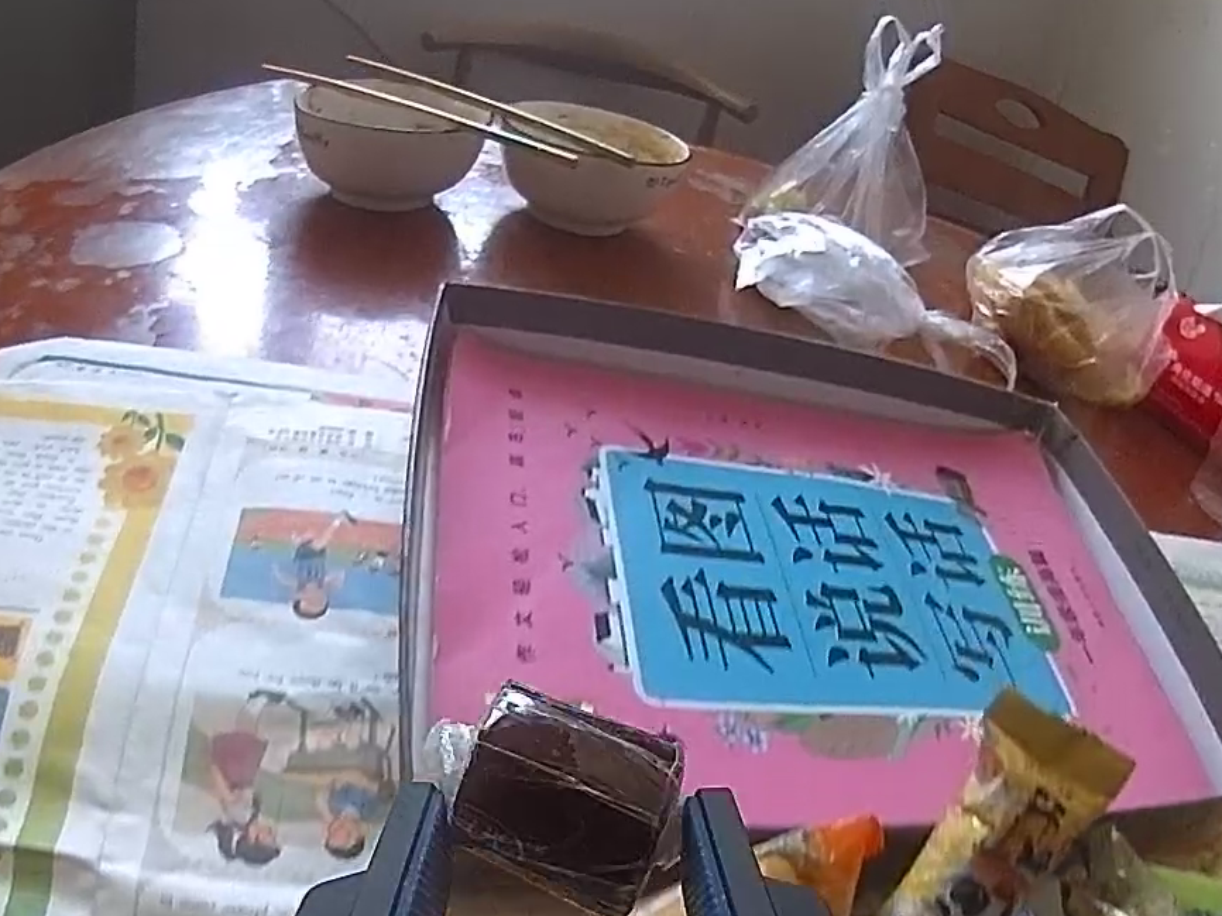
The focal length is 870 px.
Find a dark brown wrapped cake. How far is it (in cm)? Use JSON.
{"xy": [572, 802], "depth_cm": 12.3}
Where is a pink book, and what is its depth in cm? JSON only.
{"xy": [775, 522], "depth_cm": 30.8}
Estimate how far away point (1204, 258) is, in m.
0.947
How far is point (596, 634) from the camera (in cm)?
25.4
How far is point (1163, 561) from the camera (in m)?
0.311
